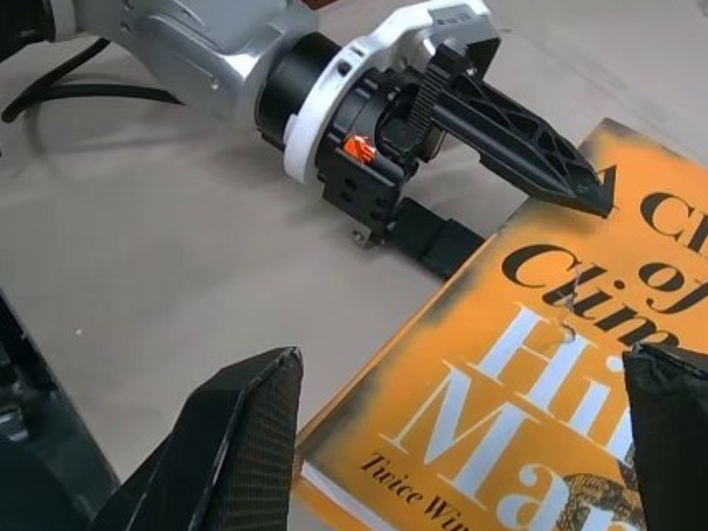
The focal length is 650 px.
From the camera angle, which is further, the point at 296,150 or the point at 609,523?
the point at 296,150

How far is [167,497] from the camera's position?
0.216ft

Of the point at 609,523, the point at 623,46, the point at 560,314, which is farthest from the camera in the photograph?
the point at 623,46

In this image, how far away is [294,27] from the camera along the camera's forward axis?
27.4 centimetres

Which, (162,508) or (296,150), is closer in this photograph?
(162,508)

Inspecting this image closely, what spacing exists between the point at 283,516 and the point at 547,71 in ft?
1.388

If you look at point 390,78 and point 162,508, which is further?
point 390,78

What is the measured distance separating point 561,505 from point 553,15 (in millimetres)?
426

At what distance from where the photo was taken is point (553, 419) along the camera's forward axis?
0.205 m

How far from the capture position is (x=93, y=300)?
28.3cm

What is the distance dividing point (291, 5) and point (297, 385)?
217mm

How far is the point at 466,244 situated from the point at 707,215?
0.358ft

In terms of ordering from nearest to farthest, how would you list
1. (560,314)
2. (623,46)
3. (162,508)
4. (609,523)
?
(162,508) → (609,523) → (560,314) → (623,46)

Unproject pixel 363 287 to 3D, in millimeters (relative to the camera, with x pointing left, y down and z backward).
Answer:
(-5, 10, -305)

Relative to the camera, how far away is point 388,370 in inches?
8.30

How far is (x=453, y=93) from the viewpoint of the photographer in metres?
0.245

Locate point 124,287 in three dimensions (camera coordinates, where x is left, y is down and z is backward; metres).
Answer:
(0.100, 0.010, -0.289)

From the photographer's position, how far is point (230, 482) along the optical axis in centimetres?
6.9

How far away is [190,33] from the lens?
0.848 ft

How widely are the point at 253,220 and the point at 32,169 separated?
0.110 meters

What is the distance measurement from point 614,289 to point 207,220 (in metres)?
0.191

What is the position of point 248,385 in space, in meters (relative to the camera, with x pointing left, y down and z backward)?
(0.014, 0.015, -0.083)

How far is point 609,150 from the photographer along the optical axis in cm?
29.9
